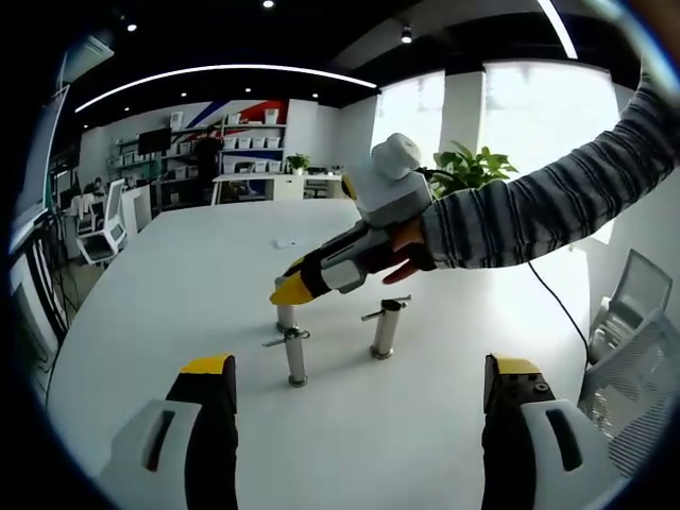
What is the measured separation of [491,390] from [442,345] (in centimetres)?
18.7

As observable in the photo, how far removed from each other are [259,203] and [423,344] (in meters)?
0.908

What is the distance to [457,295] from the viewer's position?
36.4 centimetres

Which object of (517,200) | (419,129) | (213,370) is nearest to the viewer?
(213,370)

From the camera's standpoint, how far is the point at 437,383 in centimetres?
19.6

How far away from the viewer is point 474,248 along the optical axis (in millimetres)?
179

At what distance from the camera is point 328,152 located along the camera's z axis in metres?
5.316

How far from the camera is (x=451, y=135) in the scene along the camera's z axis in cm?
248.6

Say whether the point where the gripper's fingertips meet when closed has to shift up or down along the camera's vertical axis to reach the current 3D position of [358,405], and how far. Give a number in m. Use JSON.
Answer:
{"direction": "down", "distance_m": 0.071}

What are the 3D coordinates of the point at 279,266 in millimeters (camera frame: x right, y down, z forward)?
(-137, 12, 399)

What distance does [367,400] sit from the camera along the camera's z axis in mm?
176

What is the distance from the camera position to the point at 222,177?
2.572 m

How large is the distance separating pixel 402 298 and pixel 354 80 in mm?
4451

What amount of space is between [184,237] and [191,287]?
293 millimetres

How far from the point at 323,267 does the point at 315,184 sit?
13.941ft

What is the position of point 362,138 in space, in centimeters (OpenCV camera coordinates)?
(17.6, -261.3, 437.6)

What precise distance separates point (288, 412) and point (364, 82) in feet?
15.402

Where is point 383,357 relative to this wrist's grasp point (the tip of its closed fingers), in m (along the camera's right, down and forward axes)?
(0.027, 0.047, 0.111)

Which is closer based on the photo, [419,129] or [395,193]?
[395,193]

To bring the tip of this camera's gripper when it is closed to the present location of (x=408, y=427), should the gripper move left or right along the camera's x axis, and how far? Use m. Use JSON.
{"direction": "right", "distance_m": 0.042}

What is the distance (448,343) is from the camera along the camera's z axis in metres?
0.253

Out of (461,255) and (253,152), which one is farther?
(253,152)

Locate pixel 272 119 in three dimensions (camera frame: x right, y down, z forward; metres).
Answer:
(-1.893, -3.226, 4.211)

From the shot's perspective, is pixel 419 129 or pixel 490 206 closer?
pixel 490 206

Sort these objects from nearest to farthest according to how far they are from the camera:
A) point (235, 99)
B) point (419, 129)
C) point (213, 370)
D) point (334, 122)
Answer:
point (213, 370), point (419, 129), point (235, 99), point (334, 122)

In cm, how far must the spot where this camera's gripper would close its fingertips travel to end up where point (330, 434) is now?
8.8

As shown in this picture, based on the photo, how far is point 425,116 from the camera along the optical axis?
292.3 cm
